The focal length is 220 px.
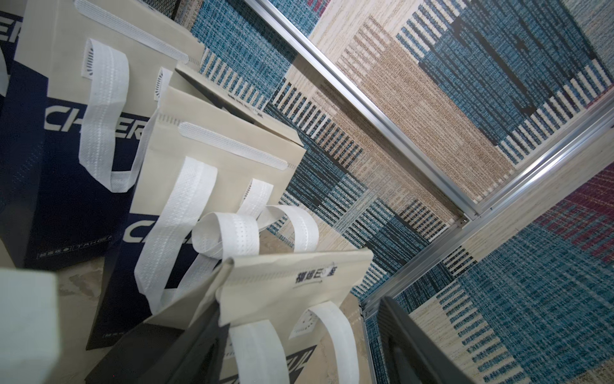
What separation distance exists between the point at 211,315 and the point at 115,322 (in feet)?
0.70

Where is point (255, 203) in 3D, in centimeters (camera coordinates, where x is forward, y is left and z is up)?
(21.1, 4.7, -1.2)

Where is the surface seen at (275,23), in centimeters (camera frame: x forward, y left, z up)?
(42.3, 5.5, 30.4)

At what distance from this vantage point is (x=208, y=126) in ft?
0.52

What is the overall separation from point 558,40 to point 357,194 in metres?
0.47

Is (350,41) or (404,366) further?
(350,41)

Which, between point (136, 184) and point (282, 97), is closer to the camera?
point (136, 184)

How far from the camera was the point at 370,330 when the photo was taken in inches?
24.52

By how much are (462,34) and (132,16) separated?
0.54 meters

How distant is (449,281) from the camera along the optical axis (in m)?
0.52

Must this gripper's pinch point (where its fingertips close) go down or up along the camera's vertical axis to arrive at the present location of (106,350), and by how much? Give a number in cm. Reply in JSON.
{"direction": "down", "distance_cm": 11.2}

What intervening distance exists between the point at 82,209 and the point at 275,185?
7.91 inches

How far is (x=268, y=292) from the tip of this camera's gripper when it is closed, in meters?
0.02

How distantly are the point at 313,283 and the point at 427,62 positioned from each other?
0.51 m

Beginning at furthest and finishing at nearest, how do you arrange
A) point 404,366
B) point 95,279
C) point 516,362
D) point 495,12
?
point 495,12, point 516,362, point 95,279, point 404,366

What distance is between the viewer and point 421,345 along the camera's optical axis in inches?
2.62

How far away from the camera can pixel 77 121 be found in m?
0.18

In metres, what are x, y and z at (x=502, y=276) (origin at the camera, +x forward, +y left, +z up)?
(0.436, -0.402, -0.163)

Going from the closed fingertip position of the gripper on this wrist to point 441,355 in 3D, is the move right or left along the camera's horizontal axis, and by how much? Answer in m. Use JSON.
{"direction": "right", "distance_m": 0.041}

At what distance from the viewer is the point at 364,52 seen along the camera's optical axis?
0.45 meters

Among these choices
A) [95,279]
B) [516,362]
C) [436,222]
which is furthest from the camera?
[436,222]

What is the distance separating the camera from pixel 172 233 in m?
0.17

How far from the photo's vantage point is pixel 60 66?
0.16 meters

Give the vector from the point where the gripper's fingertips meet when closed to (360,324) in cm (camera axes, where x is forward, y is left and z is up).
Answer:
(46.7, -14.9, -27.7)

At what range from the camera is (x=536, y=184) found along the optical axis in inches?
19.02

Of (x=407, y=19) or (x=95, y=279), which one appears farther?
(x=407, y=19)

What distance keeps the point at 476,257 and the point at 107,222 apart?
27.07 inches
